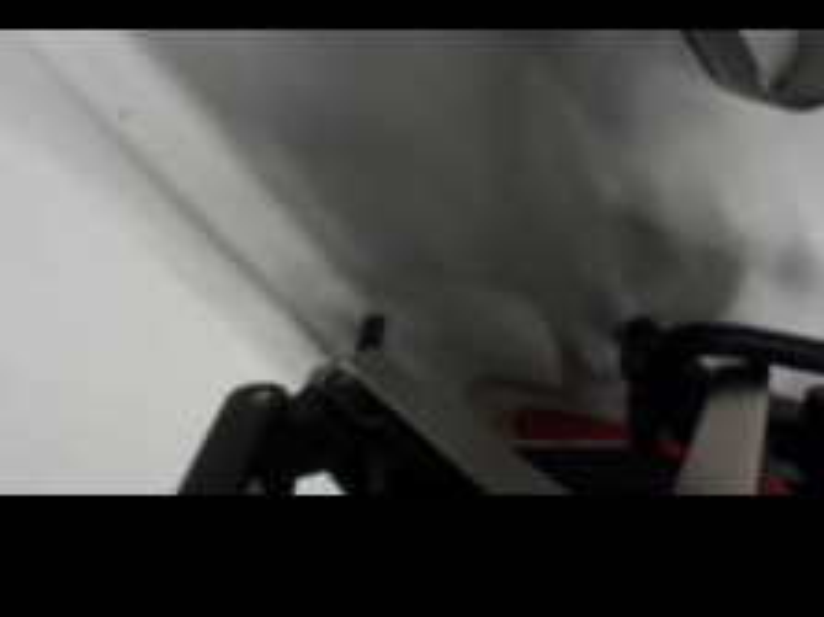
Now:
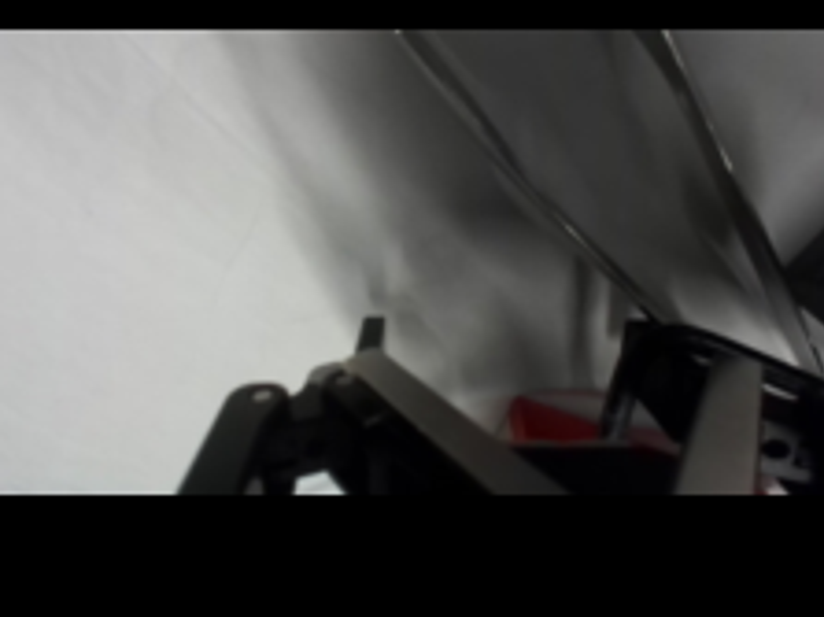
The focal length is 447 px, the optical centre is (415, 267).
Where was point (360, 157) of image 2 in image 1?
out of view
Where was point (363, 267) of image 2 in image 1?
out of view
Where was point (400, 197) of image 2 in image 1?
out of view
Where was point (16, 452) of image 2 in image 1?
out of view
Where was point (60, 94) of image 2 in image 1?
out of view
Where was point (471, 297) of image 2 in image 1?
out of view
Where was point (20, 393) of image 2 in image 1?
out of view
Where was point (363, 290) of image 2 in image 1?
out of view
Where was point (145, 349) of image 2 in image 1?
out of view
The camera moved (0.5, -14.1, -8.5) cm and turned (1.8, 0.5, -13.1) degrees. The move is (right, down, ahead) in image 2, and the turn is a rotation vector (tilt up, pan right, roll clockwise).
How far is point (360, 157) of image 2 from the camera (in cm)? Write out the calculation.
Match in image 1: out of view, so can't triangulate
Estimated depth ~ 15.9 cm
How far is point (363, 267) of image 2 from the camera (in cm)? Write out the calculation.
Match in image 1: out of view, so can't triangulate
Estimated depth ~ 17.6 cm
